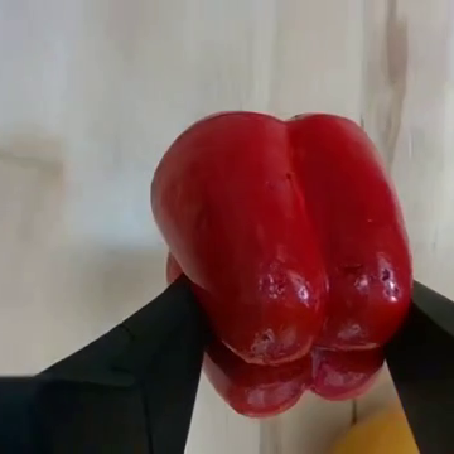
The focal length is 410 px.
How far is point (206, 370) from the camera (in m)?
0.100
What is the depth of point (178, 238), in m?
0.097
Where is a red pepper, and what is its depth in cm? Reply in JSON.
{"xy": [278, 213], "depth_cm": 8.8}
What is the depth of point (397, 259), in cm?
8.7
